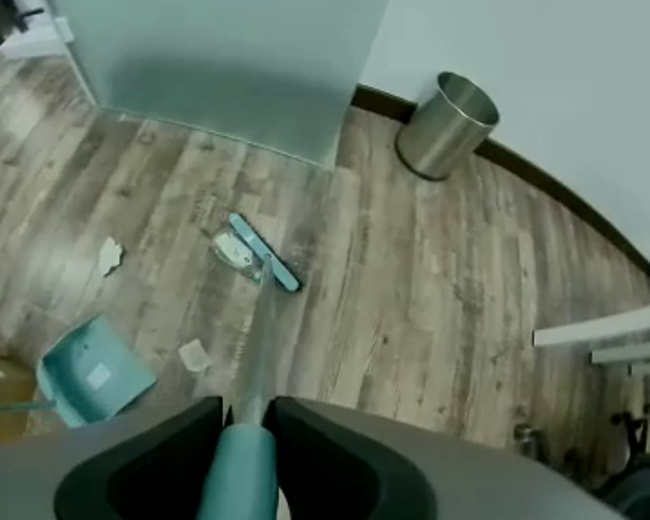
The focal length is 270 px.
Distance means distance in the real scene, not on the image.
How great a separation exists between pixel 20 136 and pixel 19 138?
0.01 m

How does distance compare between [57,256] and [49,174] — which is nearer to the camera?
[57,256]

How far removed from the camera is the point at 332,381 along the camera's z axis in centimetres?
67.3

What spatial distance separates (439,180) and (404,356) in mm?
640

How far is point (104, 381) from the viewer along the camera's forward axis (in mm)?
488

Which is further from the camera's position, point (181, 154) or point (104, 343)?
point (181, 154)

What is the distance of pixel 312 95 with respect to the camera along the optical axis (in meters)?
0.64

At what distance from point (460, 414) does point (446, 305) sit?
32.6 centimetres

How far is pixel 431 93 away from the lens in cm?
81.3

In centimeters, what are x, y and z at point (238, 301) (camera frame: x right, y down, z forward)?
(-21.8, 10.8, 66.5)

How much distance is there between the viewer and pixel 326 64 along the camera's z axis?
21.75 inches

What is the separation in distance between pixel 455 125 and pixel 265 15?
61.2cm

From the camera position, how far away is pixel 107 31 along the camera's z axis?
0.46 metres

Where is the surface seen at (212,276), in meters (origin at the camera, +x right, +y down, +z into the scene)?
(-0.289, 0.043, 0.665)

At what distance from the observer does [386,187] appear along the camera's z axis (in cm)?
92.3

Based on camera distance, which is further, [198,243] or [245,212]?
[245,212]

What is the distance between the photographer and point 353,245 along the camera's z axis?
2.672 ft

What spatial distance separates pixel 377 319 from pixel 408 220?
34.6cm

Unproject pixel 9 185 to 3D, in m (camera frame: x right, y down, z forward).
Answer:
(-1.071, -0.283, 0.532)

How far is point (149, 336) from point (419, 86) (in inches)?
46.07

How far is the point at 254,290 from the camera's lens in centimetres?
68.7
